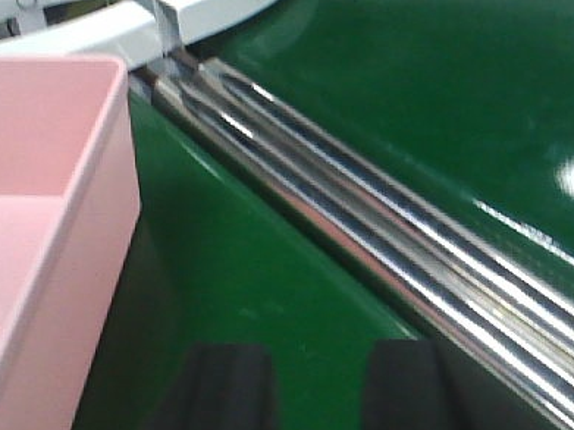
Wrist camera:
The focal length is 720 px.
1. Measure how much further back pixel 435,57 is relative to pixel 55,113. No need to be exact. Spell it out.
fifteen centimetres
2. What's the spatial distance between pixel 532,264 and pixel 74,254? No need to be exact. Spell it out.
twenty-five centimetres
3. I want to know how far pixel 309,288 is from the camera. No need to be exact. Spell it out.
forty centimetres
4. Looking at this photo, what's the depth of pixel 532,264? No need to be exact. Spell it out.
forty-one centimetres
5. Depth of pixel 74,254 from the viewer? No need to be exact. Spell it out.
thirty-two centimetres
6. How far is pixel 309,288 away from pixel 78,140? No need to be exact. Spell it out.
sixteen centimetres
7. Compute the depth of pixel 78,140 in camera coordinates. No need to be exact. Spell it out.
forty-two centimetres
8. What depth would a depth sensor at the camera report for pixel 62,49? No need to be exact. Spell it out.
fifty-two centimetres
